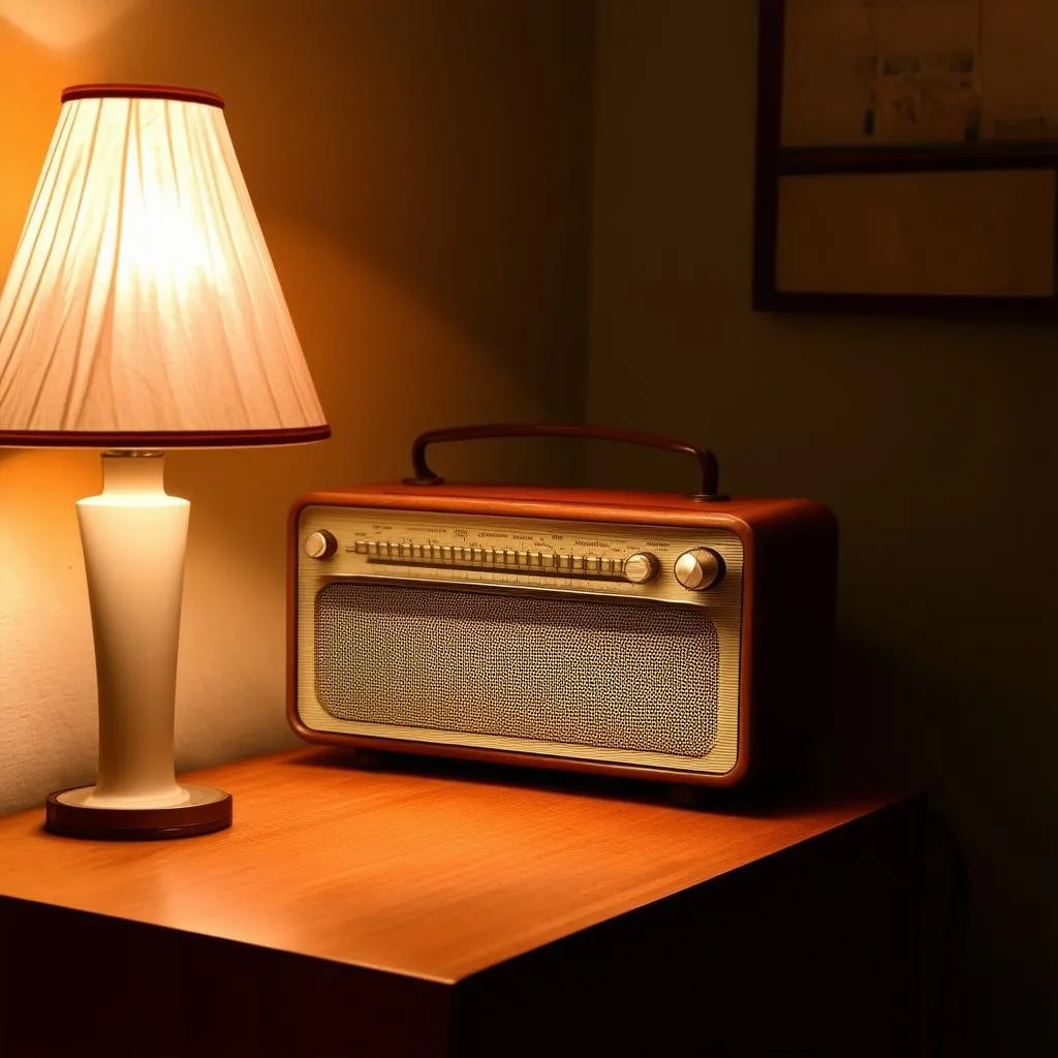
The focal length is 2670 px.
Q: Please compare the lamp shade top rim and the radio carrying handle and say which is nearer to the camera.
A: the lamp shade top rim
Q: Depth reading at the lamp neck? [metres]
A: 1.53 m
Q: Please tell me whether the spot at (x=483, y=329) or the spot at (x=597, y=686) is farther from the camera.
A: the spot at (x=483, y=329)
Q: i need the depth for the woven speaker cloth
[metres]
A: 1.68 m
Q: Please determine how far apart the vintage radio @ (x=563, y=623) and the lamp shade top rim @ (x=142, y=93) are. [metres]
A: 0.42 m
Q: How far are the lamp base foot @ (x=137, y=820) and the lamp neck @ (x=133, y=473) from each other? [metres]
A: 0.20 m
